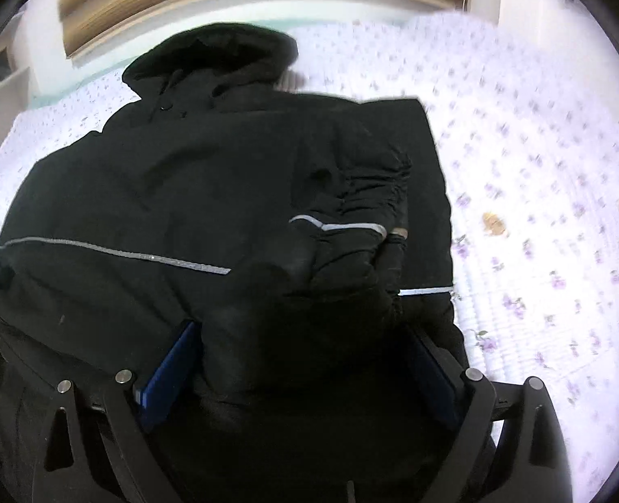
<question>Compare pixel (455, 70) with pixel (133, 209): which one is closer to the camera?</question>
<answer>It's pixel (133, 209).</answer>
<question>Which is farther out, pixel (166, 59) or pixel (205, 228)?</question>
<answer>That would be pixel (166, 59).</answer>
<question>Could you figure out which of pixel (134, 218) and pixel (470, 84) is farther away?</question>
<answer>My answer is pixel (470, 84).</answer>
